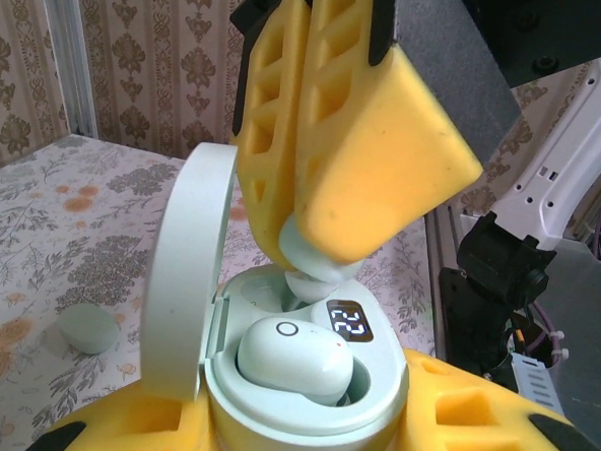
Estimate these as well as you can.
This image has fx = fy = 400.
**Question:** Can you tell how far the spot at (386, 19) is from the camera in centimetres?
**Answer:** 7.2

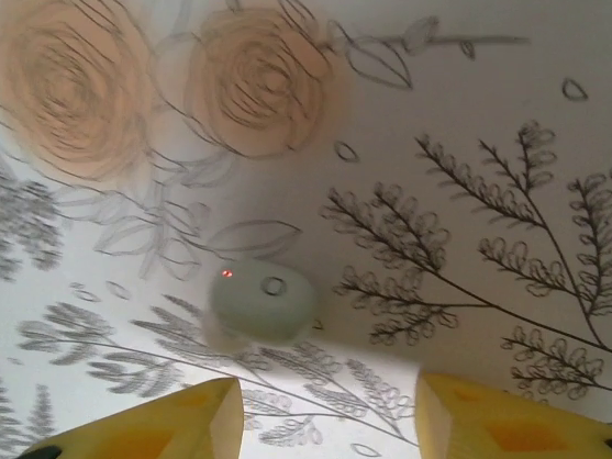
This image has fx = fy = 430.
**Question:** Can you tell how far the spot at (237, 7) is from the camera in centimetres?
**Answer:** 7.5

